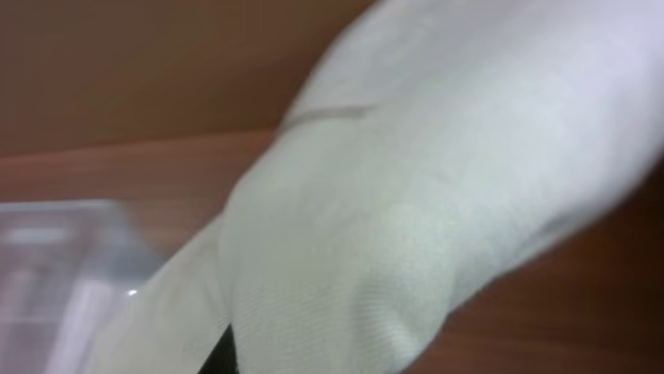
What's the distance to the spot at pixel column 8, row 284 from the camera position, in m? It's 0.492 metres away.
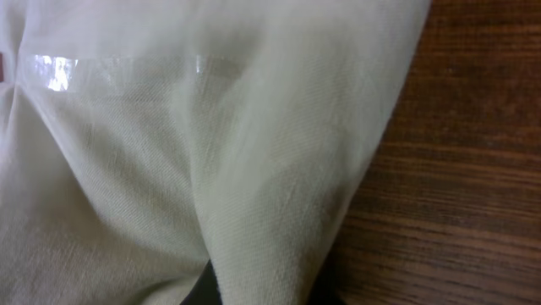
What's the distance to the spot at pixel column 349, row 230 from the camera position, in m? It's 0.105 metres away.
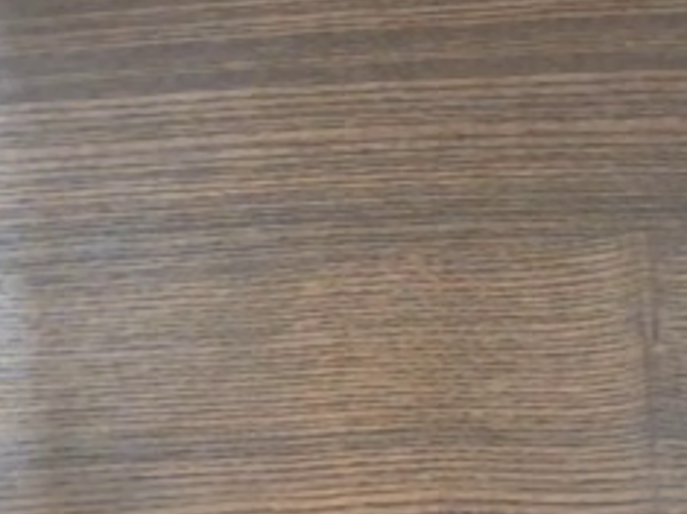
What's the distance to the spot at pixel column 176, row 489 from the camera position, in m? It's 0.260 metres away.
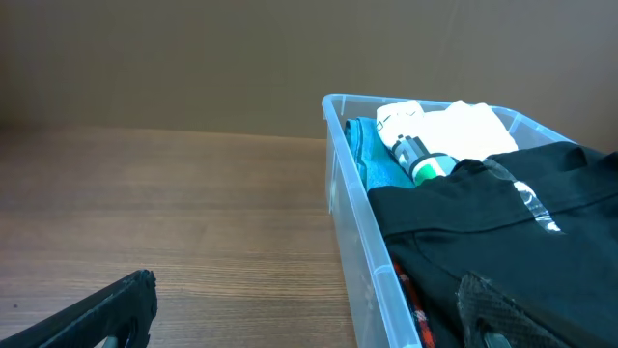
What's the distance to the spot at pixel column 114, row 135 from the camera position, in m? It's 0.566 metres away.
